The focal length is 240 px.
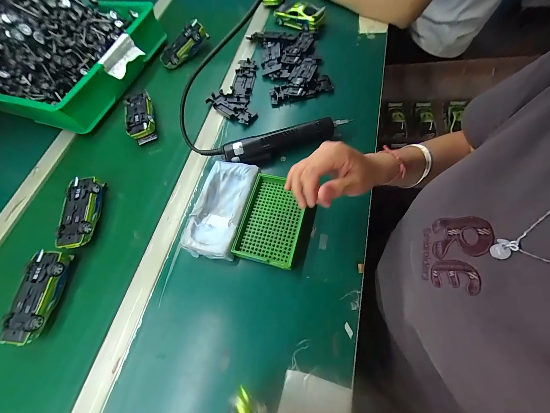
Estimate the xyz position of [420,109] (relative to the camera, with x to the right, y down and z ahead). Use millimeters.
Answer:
(415, -277, 686)

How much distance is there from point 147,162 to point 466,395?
58.6 cm

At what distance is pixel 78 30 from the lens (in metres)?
0.536

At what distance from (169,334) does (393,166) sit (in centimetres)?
38.0

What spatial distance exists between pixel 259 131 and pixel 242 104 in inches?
2.68

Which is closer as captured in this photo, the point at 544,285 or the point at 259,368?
the point at 544,285

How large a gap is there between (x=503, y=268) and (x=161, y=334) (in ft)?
1.284

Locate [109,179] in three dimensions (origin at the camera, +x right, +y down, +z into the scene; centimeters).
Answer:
(-35.4, -5.8, 51.2)

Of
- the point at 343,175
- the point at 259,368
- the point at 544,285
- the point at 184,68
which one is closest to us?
the point at 544,285

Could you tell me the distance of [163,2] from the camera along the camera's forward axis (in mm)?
1099

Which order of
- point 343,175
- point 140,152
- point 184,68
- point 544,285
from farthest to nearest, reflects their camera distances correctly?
point 184,68 → point 140,152 → point 343,175 → point 544,285

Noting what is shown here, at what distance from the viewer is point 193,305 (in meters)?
0.351

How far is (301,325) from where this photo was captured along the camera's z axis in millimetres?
323

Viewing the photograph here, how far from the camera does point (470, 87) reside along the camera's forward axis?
0.728 m

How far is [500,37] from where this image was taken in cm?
120.1

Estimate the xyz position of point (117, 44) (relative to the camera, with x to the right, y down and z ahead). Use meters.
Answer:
(-0.365, -0.374, 0.555)

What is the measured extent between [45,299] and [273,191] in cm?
38.2

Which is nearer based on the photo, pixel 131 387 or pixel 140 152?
pixel 131 387

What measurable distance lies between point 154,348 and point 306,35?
2.202 ft

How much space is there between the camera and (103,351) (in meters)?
0.348

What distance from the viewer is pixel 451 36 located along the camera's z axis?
0.654 meters

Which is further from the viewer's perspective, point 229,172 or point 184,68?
point 184,68

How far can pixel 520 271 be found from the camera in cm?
17.2
